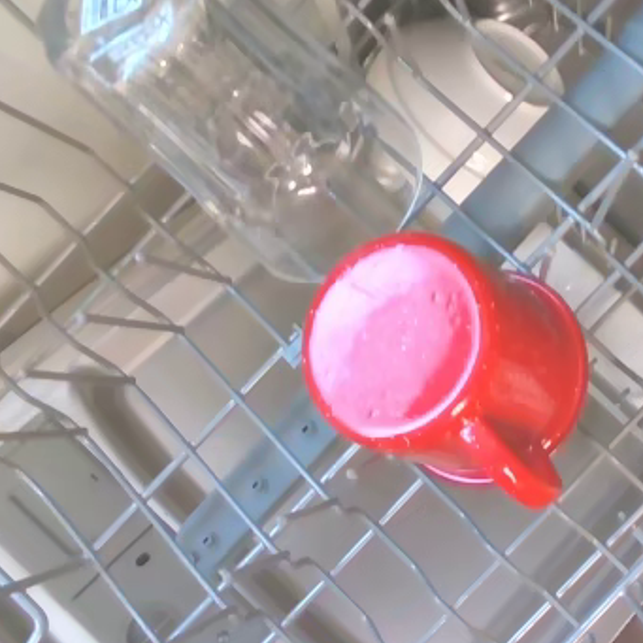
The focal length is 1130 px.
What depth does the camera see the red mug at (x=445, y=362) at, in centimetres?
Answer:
Approximately 38.3 centimetres.
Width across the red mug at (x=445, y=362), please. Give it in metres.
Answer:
0.071 metres
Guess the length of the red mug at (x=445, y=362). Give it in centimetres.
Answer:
Probably 11.3 centimetres.
